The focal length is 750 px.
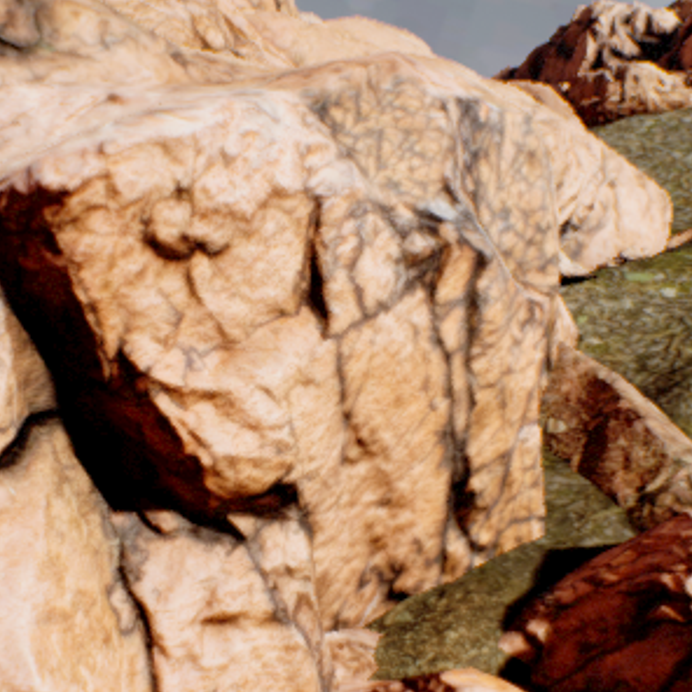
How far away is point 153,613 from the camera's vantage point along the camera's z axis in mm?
16839

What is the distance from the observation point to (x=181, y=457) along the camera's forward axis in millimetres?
16540

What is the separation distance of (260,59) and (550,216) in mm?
14364

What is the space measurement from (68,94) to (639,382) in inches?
1022

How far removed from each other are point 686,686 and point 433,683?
601cm

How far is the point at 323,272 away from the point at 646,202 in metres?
35.6

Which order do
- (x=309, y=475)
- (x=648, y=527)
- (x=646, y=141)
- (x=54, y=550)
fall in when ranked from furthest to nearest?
(x=646, y=141), (x=648, y=527), (x=309, y=475), (x=54, y=550)

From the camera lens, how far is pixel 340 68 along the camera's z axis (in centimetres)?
2260

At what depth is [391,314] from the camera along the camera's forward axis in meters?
19.3

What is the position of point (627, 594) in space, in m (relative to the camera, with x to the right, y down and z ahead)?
(7.75, 7.06, 21.34)

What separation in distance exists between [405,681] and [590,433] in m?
14.9

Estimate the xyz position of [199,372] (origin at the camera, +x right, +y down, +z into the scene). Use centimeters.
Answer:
(-333, 65, 1653)

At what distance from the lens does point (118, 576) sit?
17044 mm

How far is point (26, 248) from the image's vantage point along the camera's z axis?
51.2 ft

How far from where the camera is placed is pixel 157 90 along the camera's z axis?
72.3 ft

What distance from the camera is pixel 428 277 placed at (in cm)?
2001

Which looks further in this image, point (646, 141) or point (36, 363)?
point (646, 141)

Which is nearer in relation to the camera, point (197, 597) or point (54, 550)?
point (54, 550)

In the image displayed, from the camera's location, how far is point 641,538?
23692mm

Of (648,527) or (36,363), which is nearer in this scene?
(36,363)

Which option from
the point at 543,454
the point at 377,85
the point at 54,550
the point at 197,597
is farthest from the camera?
the point at 543,454

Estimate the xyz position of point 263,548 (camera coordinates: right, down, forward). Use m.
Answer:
(-2.08, 5.01, 17.84)

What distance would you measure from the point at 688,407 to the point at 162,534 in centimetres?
2373
